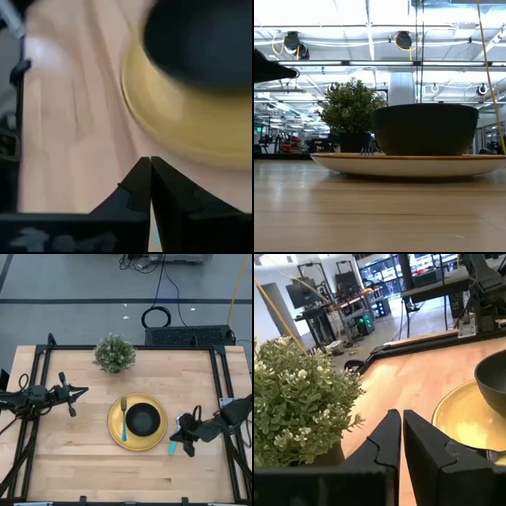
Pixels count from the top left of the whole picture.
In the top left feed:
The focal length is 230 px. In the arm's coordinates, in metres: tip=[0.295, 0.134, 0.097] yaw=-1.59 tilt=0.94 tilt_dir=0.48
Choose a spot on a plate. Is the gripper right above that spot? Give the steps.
Plate: pixel (196, 133)
Going straight down, the gripper lands at: (210, 192)
Gap right in the image ≈ -0.002 m
Gap up in the image ≈ 0.051 m
Image right, in the arm's axes = (cos(yaw), sin(yaw)) = (cos(-1.59), sin(-1.59)) = (-0.019, -1.000)
Image up, in the arm's axes = (-sin(yaw), cos(yaw)) = (1.000, -0.019)
Move = gap right · image right + gap up · image up = -0.002 · (-0.019, -1.000) + 0.051 · (1.000, -0.019) = (0.051, 0.001) m
New position = tip + move = (0.295, 0.134) + (0.051, 0.001) = (0.346, 0.135) m
Length of the move = √(0.051² + 0.001²) = 0.051 m
Lined up (within 0.02 m)? 0.051 ≥ 0.02, so no
